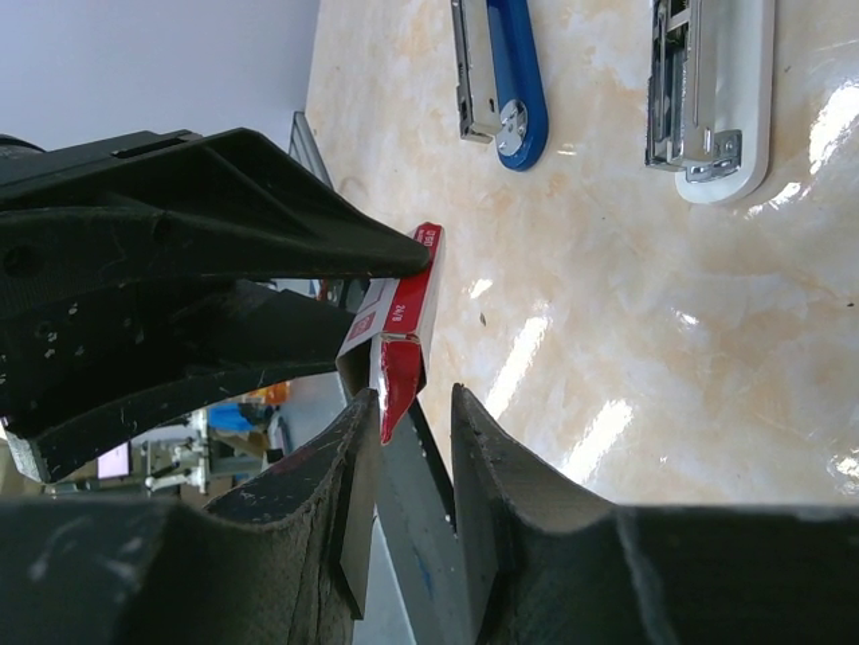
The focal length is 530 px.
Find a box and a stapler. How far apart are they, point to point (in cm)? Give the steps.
Box: at (383, 355), depth ~ 14.5 cm
Stapler: at (712, 63), depth ~ 15.6 cm
Difference across the image ~ 13.1 cm
Depth difference = 15.6 - 14.5 = 1.1 cm
Distance = sqrt(difference across the image**2 + depth difference**2) = sqrt(13.1**2 + 1.1**2) = 13.1 cm
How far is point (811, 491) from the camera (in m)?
0.154
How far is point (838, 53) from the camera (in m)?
0.146
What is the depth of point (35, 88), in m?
0.684
